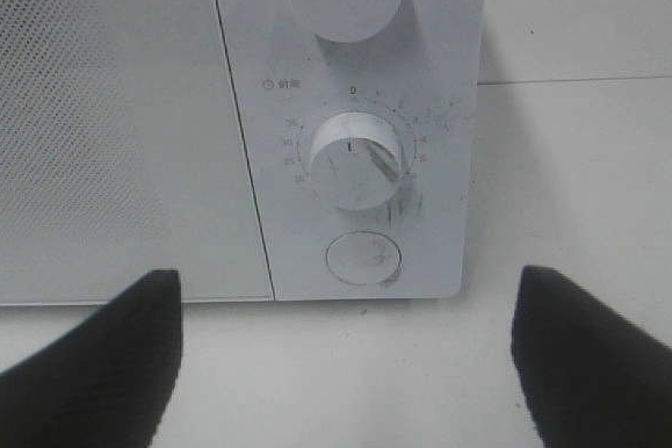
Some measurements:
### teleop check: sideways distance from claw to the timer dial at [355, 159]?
0.5 cm to the right.

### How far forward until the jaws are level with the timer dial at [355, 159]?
About 10.5 cm.

